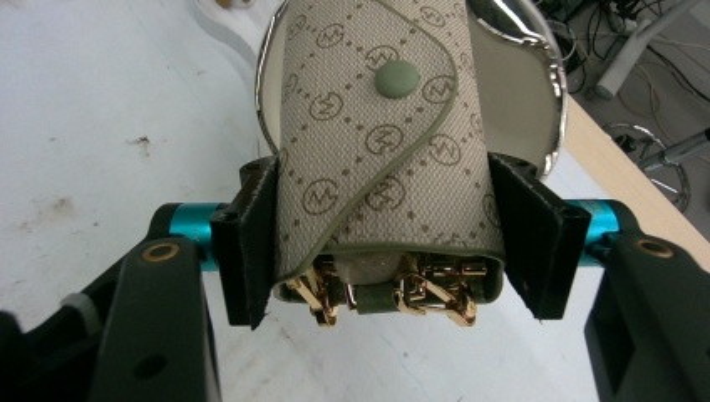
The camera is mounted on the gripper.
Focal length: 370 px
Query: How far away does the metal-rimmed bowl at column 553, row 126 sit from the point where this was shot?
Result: Approx. 13.3 centimetres.
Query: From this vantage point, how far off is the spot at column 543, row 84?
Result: Approx. 13.5 centimetres.
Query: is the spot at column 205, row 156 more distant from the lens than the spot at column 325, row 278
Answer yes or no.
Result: Yes.
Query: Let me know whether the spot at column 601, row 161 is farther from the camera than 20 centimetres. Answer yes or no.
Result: Yes.
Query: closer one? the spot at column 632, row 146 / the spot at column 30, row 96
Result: The spot at column 30, row 96.
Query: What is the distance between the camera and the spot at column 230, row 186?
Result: Approx. 20.5 centimetres.
